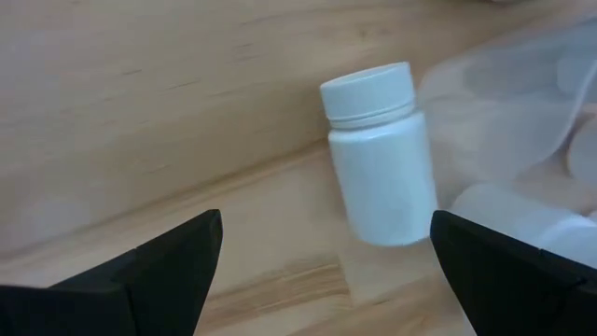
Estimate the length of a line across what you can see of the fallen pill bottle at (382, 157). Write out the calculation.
Actual size: about 4.2 cm
Edges: (335, 168), (429, 147)
Size in pixels = sqrt((429 - 335)^2 + (168 - 147)^2) = 96 px
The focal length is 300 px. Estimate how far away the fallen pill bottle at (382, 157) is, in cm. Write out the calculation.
Distance from the camera = focal length * actual size / size in pixels = 300 * 4.2 / 96 = 13.1 cm
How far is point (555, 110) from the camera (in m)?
0.177
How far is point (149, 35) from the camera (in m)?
0.135
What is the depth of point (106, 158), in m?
0.146
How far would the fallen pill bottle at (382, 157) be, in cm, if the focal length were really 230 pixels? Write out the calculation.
Distance from the camera = focal length * actual size / size in pixels = 230 * 4.2 / 96 = 10.1 cm
